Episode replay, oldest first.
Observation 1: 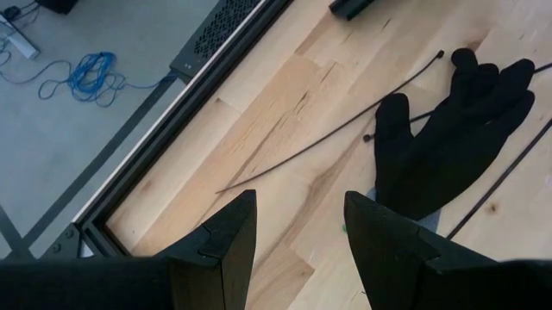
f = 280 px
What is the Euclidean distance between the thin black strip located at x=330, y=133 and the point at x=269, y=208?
10.5 cm.
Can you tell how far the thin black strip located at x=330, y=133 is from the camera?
30.8 cm.
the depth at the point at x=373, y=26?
33.8 cm.
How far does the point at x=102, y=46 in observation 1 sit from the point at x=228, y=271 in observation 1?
206.5 cm.
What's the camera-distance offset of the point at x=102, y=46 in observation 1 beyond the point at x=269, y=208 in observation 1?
139.0 cm.
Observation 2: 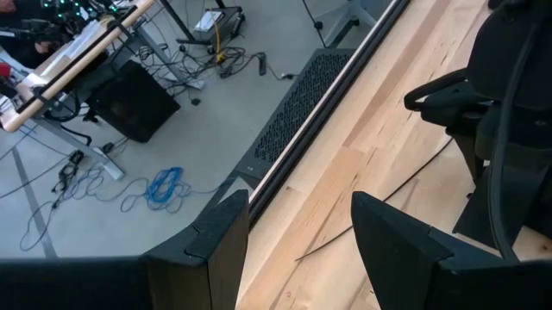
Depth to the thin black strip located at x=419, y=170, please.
38.2 cm.
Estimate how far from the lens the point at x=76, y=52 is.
180.7 cm.
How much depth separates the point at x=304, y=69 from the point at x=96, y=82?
93.8 cm.
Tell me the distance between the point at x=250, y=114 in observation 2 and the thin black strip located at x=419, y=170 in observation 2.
166.9 cm.
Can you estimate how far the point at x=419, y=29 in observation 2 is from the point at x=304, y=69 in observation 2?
56.1 cm.
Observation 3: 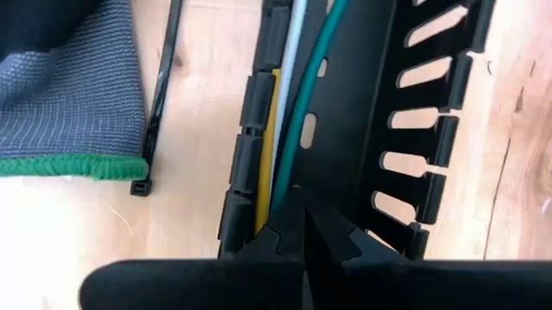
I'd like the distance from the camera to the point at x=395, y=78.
10.3 cm.
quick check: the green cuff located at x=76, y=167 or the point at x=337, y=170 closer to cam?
The green cuff located at x=76, y=167.
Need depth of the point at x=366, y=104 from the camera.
11.0 cm.
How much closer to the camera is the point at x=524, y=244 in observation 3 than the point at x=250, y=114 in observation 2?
184.8 cm.
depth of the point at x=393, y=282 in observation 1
7.1 cm.
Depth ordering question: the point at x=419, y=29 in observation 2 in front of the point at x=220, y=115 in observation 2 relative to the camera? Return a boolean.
True
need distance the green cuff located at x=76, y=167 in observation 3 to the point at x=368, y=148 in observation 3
10.0 cm.
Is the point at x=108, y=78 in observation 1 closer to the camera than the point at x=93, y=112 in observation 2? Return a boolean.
True
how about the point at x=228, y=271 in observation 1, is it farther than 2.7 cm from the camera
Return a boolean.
True
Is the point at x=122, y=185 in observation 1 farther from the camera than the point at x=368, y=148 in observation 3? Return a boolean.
True
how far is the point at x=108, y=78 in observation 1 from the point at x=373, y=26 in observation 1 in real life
169.3 cm.
